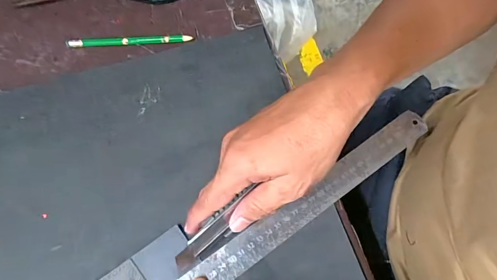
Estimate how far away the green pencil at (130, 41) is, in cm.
38.7
